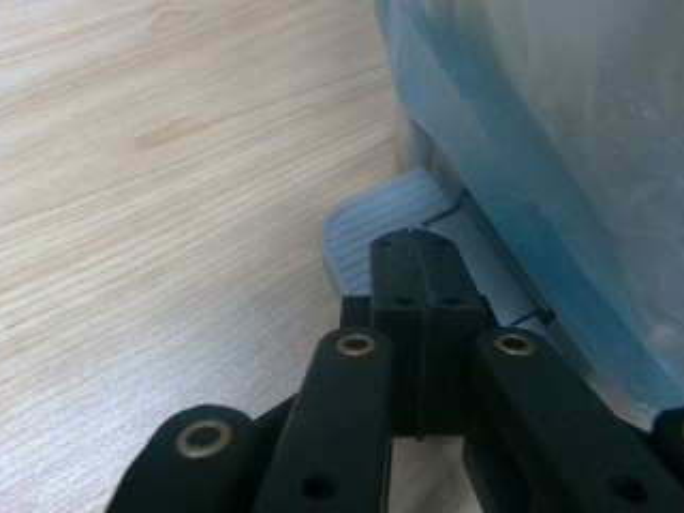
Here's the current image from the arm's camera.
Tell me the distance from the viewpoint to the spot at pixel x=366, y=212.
Its depth is about 4.9 inches.
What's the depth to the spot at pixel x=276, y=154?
The depth is 6.0 inches.
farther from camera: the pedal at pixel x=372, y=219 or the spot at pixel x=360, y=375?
The pedal at pixel x=372, y=219 sits farther back.
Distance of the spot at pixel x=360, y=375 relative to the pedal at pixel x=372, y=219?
Around 2.5 inches, point to point.
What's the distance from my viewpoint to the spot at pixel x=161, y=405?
I'd estimate 4.4 inches.
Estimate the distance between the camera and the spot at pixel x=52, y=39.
Estimated at 7.1 inches.
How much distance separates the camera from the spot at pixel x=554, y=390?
About 2.4 inches.
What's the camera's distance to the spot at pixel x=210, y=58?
About 7.0 inches from the camera.
